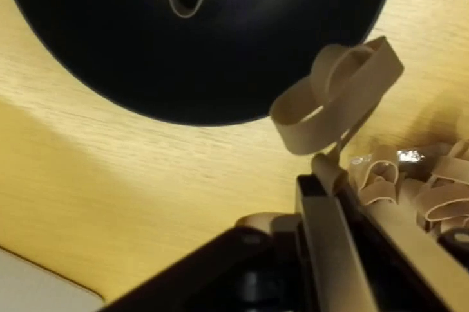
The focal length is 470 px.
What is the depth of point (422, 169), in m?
0.317
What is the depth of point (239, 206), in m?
0.364
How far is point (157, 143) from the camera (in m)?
0.337
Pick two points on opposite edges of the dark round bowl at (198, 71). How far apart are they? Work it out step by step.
Physical span: about 16.4 cm
Edge pixels: (24, 15), (377, 15)
Span in the image = 377 - 24 = 353 px
